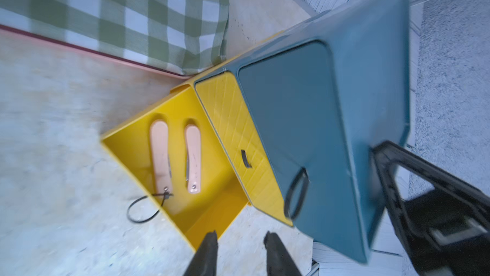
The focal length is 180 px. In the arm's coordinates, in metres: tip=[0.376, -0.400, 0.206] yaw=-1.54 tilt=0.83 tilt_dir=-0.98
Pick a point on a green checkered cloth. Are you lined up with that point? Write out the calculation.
Green checkered cloth: at (111, 4)
Where the gripper would land if lowered vertically: (135, 168)
Error right in the picture ≈ -0.021 m
Error up in the picture ≈ 0.177 m
Picture right, in the arm's axes = (cos(yaw), sin(yaw)) = (cos(-1.54), sin(-1.54)) = (0.031, -1.000)
Picture up, in the arm's axes = (-sin(yaw), cos(yaw)) = (1.000, 0.031)
Move = error right · picture right + error up · picture up = -0.021 · (0.031, -1.000) + 0.177 · (1.000, 0.031) = (0.176, 0.026) m
Goal = tip + move = (0.376, -0.400) + (0.176, 0.026) = (0.552, -0.374) m
Distance to move = √(0.176² + 0.026²) = 0.178 m
Lined up (within 0.02 m)? 0.178 ≥ 0.02, so no
